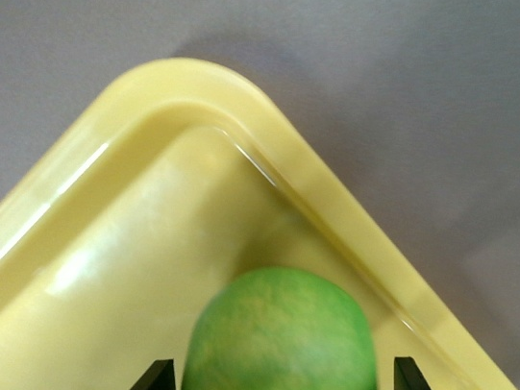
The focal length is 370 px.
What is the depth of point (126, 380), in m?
0.198
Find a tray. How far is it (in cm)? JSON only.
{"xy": [144, 220], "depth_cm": 16.0}
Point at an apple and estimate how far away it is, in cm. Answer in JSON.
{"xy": [280, 363], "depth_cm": 12.2}
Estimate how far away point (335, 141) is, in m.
0.159
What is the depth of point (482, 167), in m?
0.170
